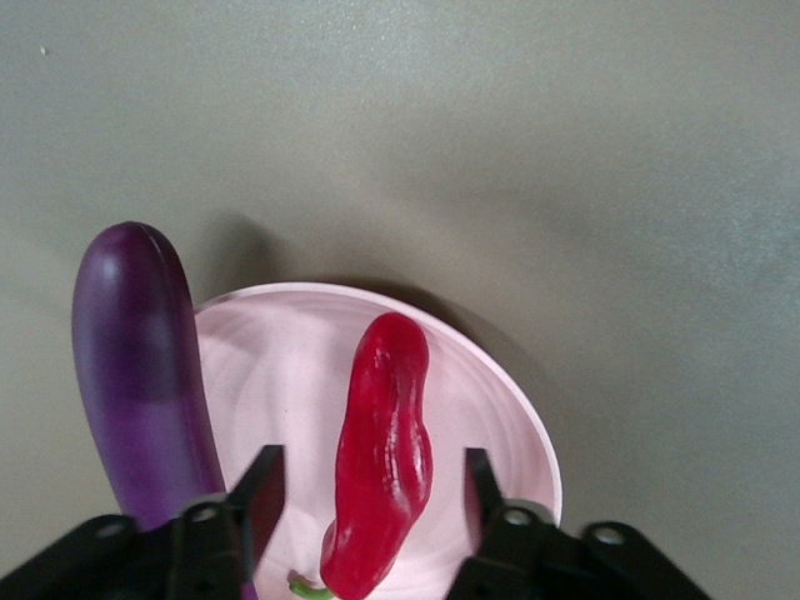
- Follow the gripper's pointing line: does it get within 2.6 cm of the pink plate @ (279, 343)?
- No.
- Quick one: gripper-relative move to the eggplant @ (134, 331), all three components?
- Left by 7 cm, up by 6 cm, back by 1 cm.
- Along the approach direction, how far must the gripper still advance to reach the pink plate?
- Approx. 5 cm.
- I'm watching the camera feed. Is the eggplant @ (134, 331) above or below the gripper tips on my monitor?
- Above.
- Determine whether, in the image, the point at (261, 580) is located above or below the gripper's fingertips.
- Below.
